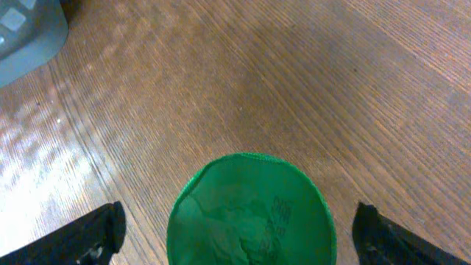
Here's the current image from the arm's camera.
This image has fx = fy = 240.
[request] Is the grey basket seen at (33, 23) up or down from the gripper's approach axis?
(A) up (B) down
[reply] (A) up
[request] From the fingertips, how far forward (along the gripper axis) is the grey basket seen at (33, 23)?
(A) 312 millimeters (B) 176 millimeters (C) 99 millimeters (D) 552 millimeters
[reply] (B) 176 millimeters
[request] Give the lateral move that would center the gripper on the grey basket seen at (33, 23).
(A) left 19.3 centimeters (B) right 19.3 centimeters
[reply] (A) left 19.3 centimeters
